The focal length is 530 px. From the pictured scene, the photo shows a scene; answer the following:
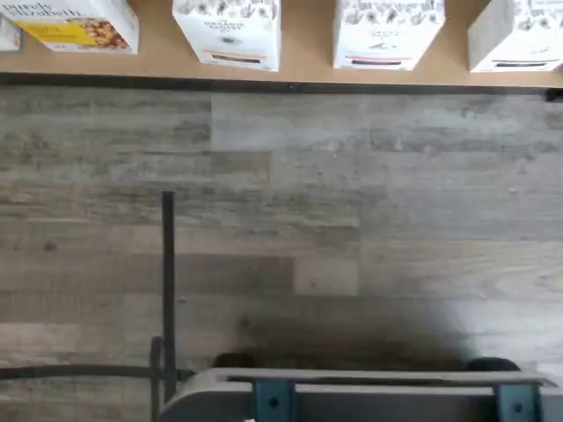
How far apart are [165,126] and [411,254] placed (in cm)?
45.7

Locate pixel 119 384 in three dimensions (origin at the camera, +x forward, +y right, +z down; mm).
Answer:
(873, -278, 268)

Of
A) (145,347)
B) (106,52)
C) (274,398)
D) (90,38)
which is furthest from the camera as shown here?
(145,347)

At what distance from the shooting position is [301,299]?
0.867 m

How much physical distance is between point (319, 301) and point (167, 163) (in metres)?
0.339

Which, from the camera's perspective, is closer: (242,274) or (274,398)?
(274,398)

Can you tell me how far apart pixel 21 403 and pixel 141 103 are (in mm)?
534

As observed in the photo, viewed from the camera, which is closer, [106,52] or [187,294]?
[106,52]

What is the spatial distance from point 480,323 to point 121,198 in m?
0.619

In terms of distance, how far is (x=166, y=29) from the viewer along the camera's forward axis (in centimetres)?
81.3

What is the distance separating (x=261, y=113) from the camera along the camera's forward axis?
2.892ft

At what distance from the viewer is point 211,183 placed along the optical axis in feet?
2.882

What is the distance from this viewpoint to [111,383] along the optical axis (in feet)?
2.865

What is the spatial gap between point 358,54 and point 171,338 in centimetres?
53.0

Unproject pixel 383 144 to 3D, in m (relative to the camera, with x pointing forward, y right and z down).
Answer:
(0.872, 0.155, -0.125)

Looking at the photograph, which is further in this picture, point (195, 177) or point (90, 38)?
point (195, 177)

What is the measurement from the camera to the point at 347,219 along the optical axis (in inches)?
34.21

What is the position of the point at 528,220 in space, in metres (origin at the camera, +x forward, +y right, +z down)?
(0.860, 0.385, -0.001)

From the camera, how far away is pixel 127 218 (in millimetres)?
881

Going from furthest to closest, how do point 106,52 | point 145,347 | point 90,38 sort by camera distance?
point 145,347, point 106,52, point 90,38

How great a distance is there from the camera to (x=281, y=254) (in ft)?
2.857

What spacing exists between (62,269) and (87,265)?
0.043m

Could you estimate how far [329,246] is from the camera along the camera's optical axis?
86.8cm
